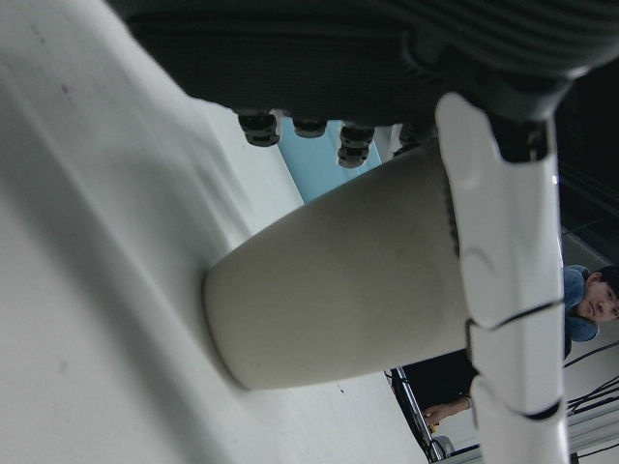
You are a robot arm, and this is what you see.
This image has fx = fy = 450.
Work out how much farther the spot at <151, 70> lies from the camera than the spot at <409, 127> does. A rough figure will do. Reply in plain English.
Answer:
Roughly 6 centimetres farther from the camera.
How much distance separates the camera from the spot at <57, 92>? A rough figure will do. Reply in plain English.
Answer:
13 centimetres, roughly.
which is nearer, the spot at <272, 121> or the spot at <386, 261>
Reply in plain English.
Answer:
The spot at <386, 261>.
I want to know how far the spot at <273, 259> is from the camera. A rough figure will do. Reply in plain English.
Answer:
15 centimetres.
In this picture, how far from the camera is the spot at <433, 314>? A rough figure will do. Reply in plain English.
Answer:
I'd say 14 centimetres.
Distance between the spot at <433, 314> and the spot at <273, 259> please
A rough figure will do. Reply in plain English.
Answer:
Just about 6 centimetres.
